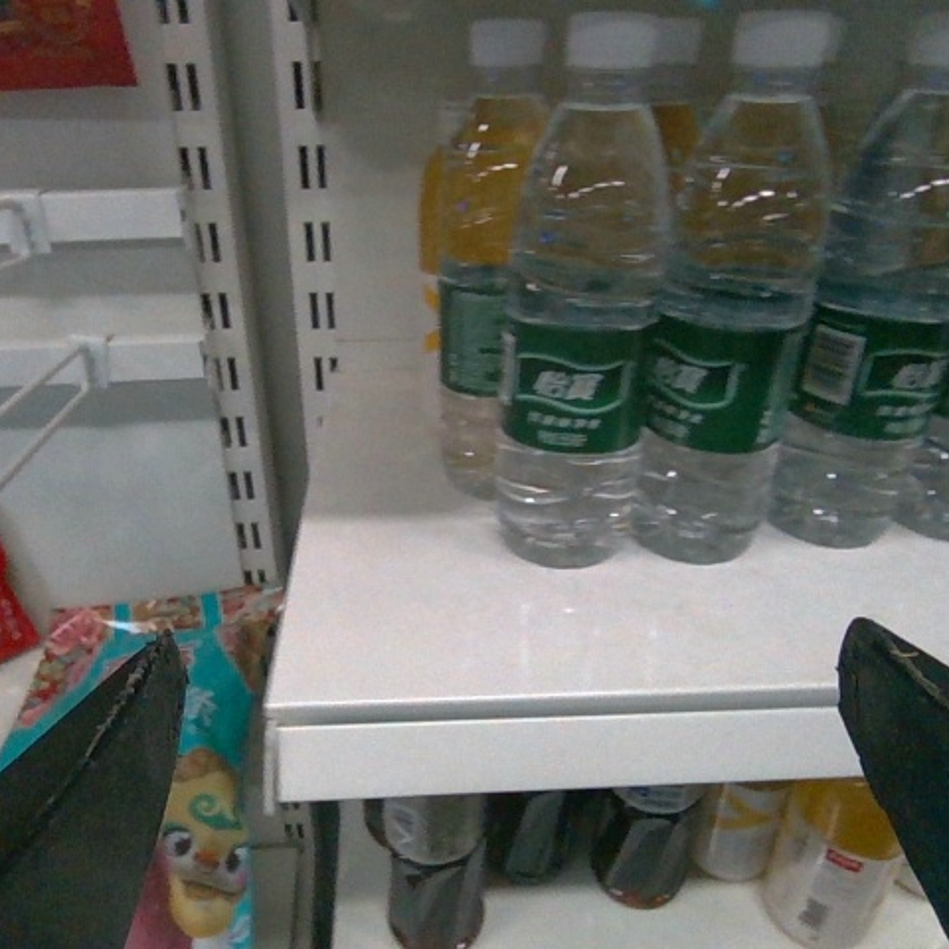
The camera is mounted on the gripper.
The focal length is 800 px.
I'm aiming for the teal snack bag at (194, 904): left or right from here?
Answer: Left.
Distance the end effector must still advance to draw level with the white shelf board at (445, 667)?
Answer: 0.164 meters.
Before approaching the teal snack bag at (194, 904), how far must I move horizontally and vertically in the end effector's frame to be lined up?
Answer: Left: 0.144 meters, down: 0.360 meters.
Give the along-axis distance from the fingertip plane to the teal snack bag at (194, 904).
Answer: 0.194 meters.
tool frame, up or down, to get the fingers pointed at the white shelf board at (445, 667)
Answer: Down.
